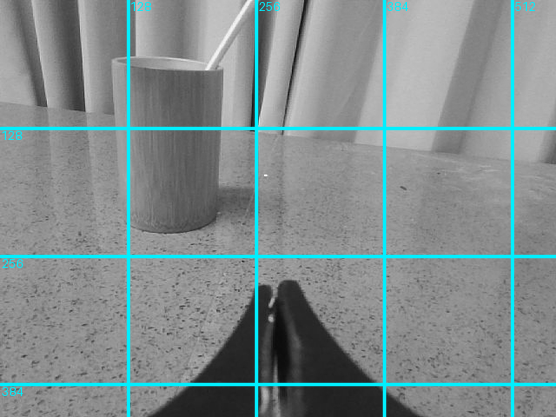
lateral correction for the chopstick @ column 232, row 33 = Left 39 millimetres.
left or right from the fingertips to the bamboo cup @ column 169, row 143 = Left.
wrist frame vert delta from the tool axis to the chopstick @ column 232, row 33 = Up 74 millimetres.
